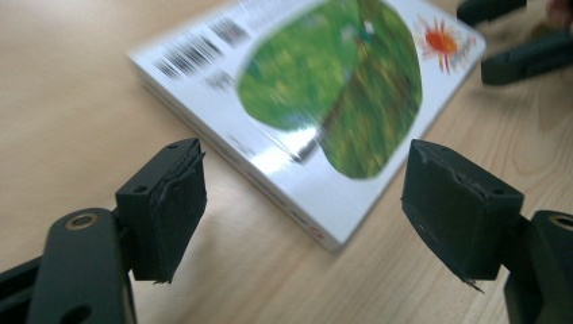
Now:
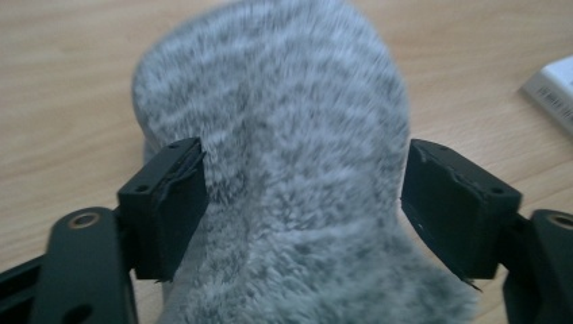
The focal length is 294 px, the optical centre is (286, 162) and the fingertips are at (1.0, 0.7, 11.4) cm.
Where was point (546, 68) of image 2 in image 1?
[131, 55]
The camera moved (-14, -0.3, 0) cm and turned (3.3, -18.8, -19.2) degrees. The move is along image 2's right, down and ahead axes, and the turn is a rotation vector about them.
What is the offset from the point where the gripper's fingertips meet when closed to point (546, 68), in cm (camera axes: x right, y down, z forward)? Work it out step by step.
Same point in image 1: (131, 55)
Lens distortion: small
Without the rotation = (131, 55) rotated by (-3.3, 18.8, 19.2) degrees = (275, 57)
Shift in x = 275 - 546 = -271 px
Pixels from centre = 275 - 286 = -11 px
Depth = (focal length * move right - pixels from centre * move ahead) / shift = (294 * (-14) - (-11) * 0) / (-271) = (-4116 - 0) / (-271) = -4116 / (-271) = 15.2 cm
Right of the camera ≈ 13.6 cm
Down from the camera ≈ -4.9 cm
Offset = (right, down, depth) - fingertips = (13.6, -4.9, 15.2) - (1.0, 0.7, 11.4) = (12.6, -5.6, 3.8) cm
Would the fingertips close on that exact spot? no
